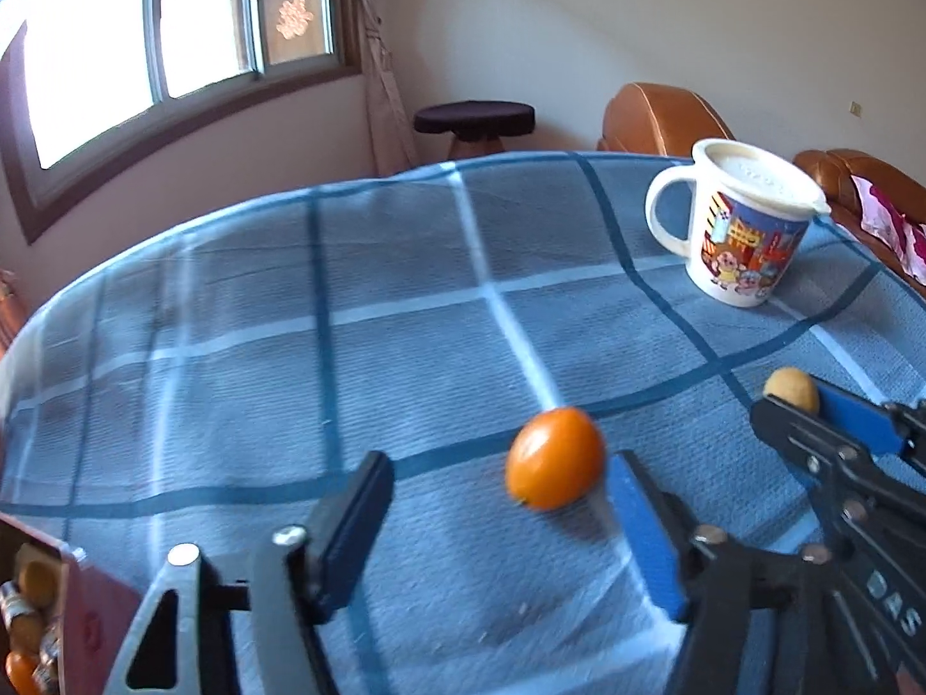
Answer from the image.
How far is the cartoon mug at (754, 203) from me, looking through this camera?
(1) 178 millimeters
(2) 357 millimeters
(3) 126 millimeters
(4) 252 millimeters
1
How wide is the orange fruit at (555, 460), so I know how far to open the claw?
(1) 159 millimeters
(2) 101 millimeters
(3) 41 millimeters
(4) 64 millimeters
3
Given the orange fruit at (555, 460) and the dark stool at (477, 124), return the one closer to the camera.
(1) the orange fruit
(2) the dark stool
1
